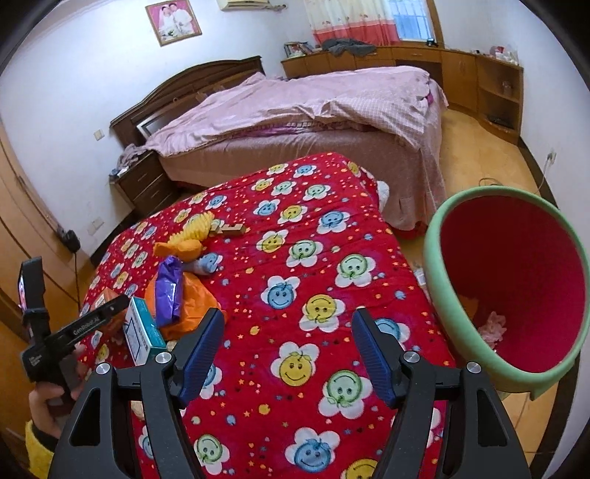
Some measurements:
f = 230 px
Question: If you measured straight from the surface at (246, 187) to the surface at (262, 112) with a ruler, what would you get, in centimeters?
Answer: Somewhere around 78.1 centimetres.

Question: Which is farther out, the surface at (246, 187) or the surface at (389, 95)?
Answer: the surface at (389, 95)

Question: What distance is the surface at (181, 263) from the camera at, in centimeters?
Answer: 25.1 centimetres.

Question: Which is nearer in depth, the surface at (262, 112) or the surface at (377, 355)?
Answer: Looks like the surface at (377, 355).

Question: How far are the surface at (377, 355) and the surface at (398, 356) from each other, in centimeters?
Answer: That's roughly 0.8 centimetres.

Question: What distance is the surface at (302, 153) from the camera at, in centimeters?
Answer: It's 81.9 centimetres away.

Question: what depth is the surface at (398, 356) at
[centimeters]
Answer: Depth: 7.4 centimetres.

